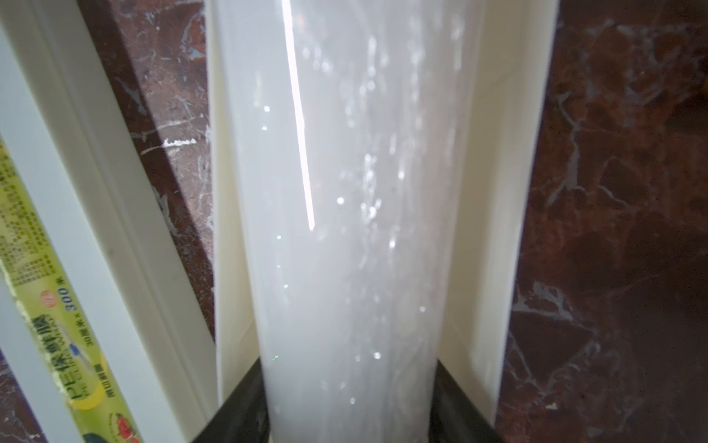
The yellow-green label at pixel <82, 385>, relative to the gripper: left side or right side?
Left
